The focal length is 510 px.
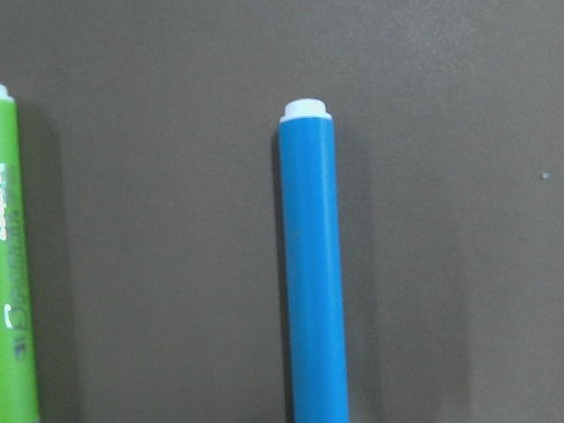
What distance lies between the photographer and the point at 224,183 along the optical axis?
0.156m

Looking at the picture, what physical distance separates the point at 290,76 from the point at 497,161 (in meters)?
0.069

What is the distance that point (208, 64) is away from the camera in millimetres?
157

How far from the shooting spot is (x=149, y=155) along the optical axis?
156mm

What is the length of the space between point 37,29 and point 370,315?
0.135 m

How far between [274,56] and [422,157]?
5.5 centimetres

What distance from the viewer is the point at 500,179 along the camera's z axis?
158 millimetres

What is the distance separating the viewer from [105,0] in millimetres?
157

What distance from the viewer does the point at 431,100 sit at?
0.158m

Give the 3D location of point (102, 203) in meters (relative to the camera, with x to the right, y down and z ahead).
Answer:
(-0.054, -0.003, 0.155)

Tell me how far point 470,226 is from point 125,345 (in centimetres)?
11.0

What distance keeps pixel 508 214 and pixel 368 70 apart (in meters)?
0.061

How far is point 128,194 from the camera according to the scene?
0.511 ft

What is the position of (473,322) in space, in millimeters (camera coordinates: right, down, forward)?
(58, 34, 157)

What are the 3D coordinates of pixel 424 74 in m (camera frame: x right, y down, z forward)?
(0.044, -0.042, 0.158)

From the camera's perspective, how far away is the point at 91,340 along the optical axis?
0.508 feet

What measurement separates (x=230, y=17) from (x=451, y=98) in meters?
0.073

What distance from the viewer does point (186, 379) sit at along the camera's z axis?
15.5cm
